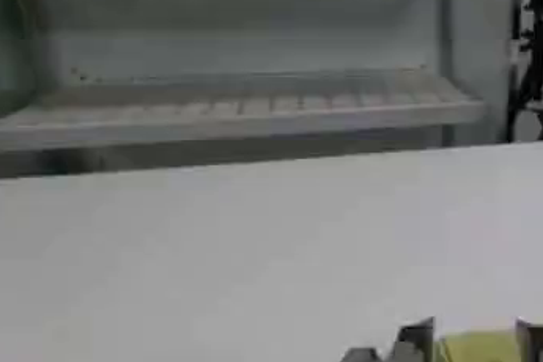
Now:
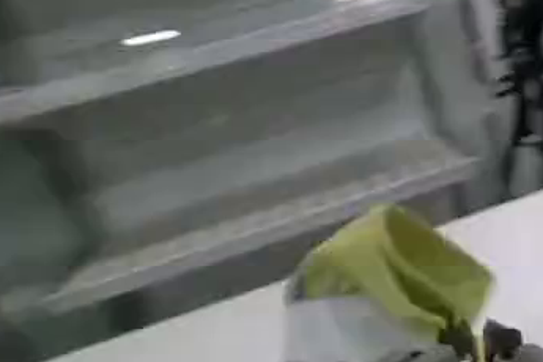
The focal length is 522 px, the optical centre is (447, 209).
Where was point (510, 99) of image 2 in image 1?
[528, 56]
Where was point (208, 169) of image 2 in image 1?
[187, 43]
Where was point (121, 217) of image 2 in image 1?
[75, 69]
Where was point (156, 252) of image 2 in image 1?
[109, 114]
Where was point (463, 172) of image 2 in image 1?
[465, 113]
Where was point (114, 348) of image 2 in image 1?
[35, 189]
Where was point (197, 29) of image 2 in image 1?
out of view
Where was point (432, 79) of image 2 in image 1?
[452, 12]
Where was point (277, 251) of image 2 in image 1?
[243, 151]
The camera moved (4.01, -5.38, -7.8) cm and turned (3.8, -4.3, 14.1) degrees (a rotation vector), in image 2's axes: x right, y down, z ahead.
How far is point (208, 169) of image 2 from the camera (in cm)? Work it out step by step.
Match in image 1: (187, 43)
Lens distortion: small
Without the rotation = (187, 43) rotated by (-3.8, 4.3, -14.1) degrees = (211, 145)
Disparity in y = 145 - 169 = -24 px
Pixels from centre = 145 - 209 = -64 px
Depth = (focal length × move down - pixels from centre × move ahead) / disparity = (522 × (-5.38) - (-64) × (-7.8)) / (-24) = (-2808.36 - 499.2) / (-24) = -3307.56 / (-24) = 137.8 cm
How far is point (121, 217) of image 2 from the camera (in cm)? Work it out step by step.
Match in image 1: (75, 69)
Lens distortion: small
Without the rotation = (75, 69) rotated by (-3.8, 4.3, -14.1) degrees = (117, 195)
Disparity in y = 195 - 217 = -22 px
Pixels from centre = 195 - 209 = -14 px
Depth = (focal length × move down - pixels from centre × move ahead) / disparity = (522 × (-5.38) - (-14) × (-7.8)) / (-22) = (-2808.36 - 109.2) / (-22) = -2917.56 / (-22) = 132.6 cm
